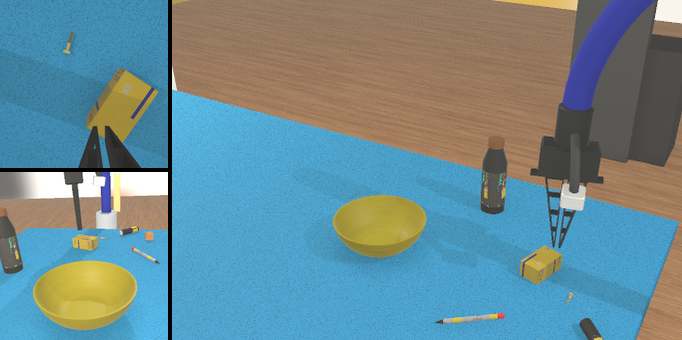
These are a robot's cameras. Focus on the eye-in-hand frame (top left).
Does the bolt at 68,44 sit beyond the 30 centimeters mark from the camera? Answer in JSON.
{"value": false}
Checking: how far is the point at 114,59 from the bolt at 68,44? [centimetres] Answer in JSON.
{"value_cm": 4.8}
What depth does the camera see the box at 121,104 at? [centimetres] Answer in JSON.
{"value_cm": 13.4}
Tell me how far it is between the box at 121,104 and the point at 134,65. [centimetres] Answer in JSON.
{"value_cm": 4.8}
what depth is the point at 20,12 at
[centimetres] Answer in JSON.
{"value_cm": 15.0}
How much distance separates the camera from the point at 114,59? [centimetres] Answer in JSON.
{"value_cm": 15.6}
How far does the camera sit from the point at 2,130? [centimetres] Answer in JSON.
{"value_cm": 16.9}
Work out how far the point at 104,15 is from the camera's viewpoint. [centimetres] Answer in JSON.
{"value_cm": 15.0}
